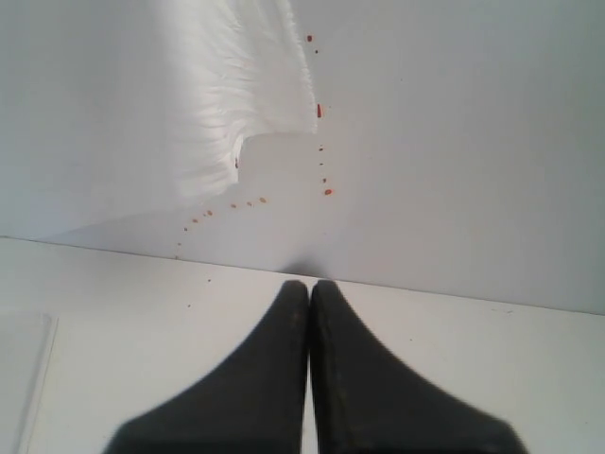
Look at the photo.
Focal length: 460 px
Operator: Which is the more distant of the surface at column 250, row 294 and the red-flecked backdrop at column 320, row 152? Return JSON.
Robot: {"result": "surface at column 250, row 294"}
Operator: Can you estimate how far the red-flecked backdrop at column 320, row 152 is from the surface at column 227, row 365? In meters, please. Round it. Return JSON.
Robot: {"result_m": 0.49}
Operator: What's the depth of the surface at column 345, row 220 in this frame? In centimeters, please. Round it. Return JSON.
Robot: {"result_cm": 60}
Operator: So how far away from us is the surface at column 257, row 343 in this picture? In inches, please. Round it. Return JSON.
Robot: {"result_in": 3}
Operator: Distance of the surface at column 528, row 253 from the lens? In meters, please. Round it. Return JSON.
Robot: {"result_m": 0.56}
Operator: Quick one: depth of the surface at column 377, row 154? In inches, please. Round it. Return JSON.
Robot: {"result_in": 21}
